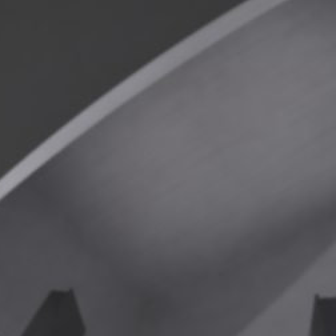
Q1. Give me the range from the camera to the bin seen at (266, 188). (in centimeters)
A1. I'd say 17.4 centimeters.

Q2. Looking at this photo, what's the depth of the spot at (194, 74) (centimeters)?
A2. Around 15.8 centimeters.

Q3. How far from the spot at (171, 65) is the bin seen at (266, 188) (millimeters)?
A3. Around 111 millimeters, point to point.

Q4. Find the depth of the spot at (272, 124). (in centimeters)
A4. Depth: 16.1 centimeters.

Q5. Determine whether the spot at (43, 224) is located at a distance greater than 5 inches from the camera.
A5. yes

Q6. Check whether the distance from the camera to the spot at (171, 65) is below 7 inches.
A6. yes

